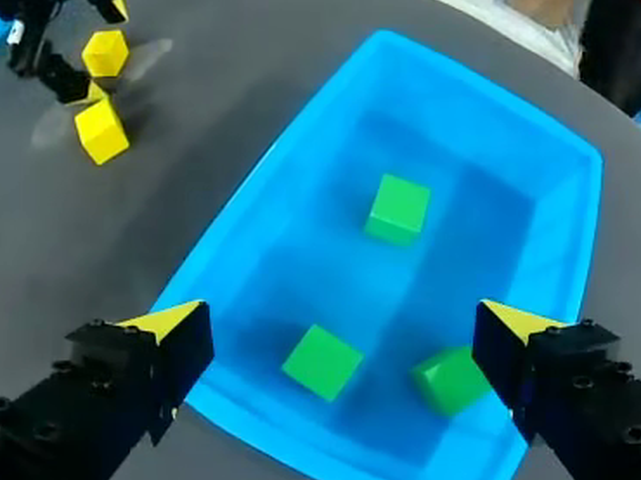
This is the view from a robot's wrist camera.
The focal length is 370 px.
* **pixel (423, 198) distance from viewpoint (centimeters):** 20.1
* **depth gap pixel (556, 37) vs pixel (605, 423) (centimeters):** 107.8
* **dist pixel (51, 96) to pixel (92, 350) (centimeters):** 31.8
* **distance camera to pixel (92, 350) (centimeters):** 7.1
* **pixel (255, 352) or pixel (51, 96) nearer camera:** pixel (255, 352)
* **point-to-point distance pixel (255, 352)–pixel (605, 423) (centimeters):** 18.1
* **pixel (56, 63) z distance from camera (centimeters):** 19.4
